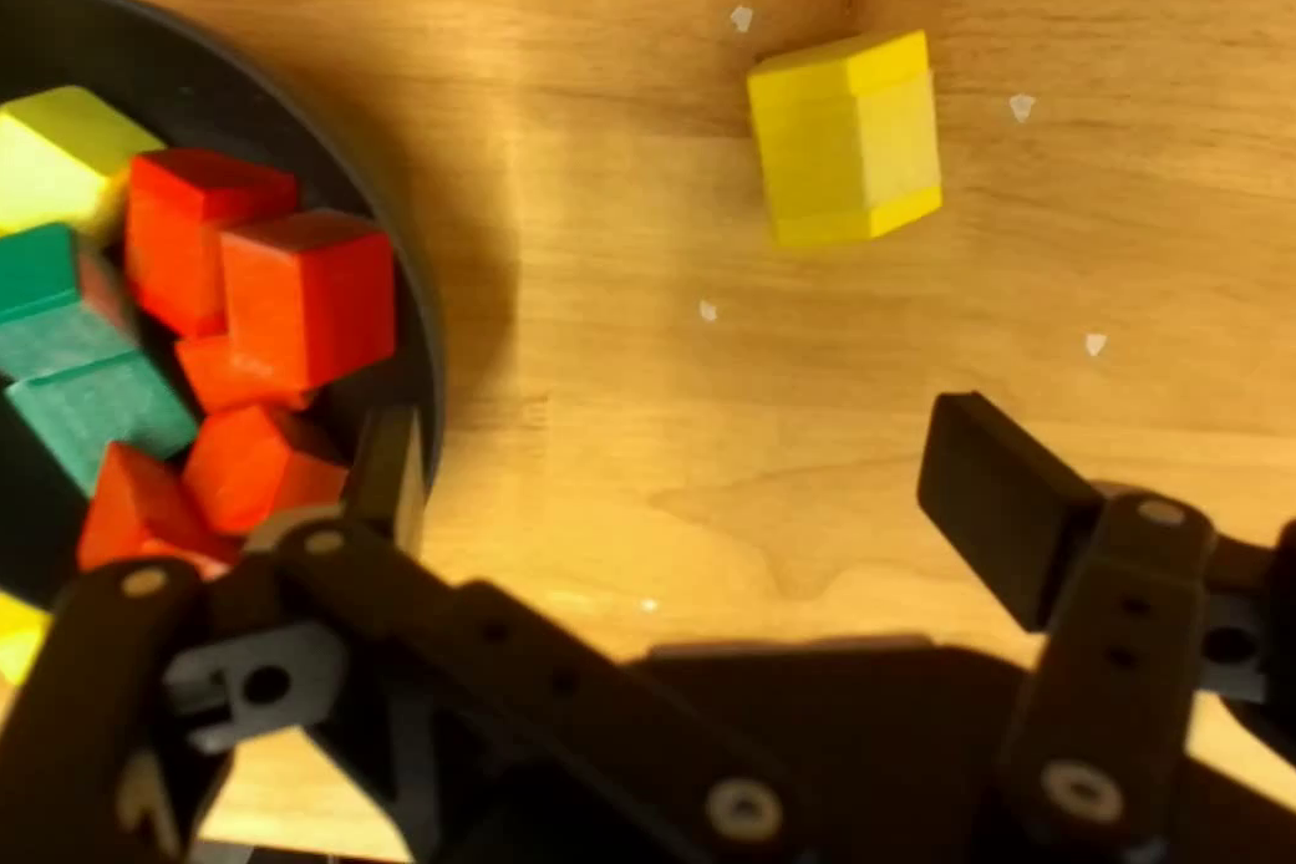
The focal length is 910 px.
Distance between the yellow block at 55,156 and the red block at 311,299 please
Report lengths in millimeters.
~75 mm

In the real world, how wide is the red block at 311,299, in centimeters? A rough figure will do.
~4 cm

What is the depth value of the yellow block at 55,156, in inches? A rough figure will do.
~9 in

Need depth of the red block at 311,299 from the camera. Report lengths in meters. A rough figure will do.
~0.22 m

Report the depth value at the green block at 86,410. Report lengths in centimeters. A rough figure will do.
~25 cm

